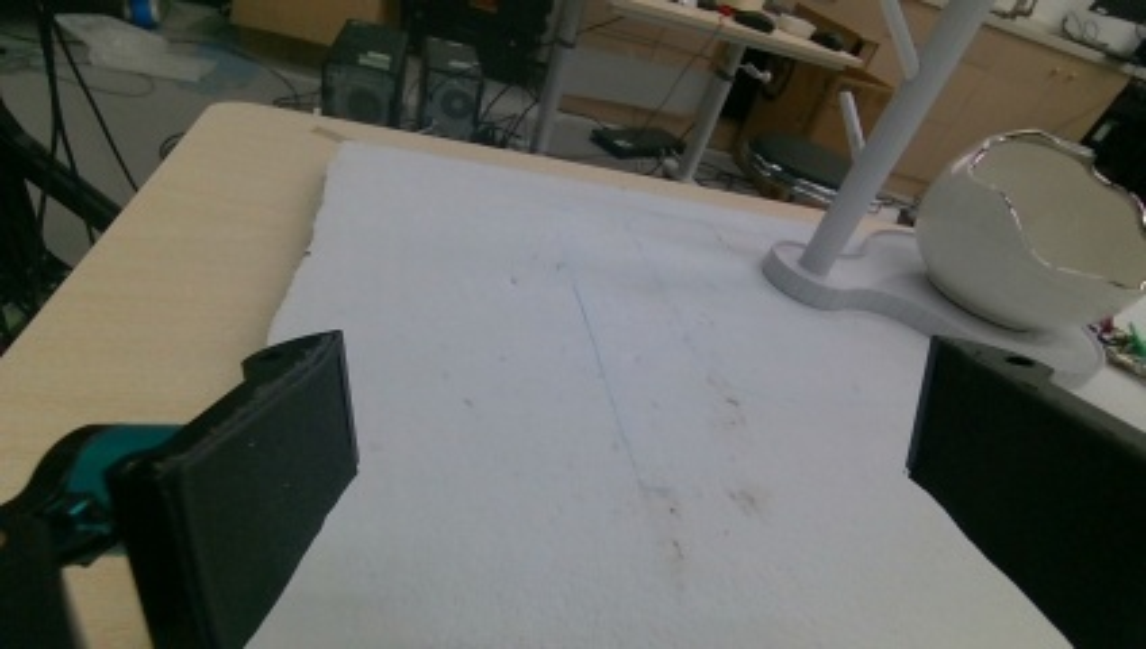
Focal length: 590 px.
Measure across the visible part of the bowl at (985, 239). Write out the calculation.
Real span ≈ 13.3 cm
Opposite edges: (1031, 131), (1031, 328)
Span in the image = 328 - 131 = 197 px
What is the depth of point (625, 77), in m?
1.897
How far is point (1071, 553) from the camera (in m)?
0.069
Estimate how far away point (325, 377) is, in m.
0.077
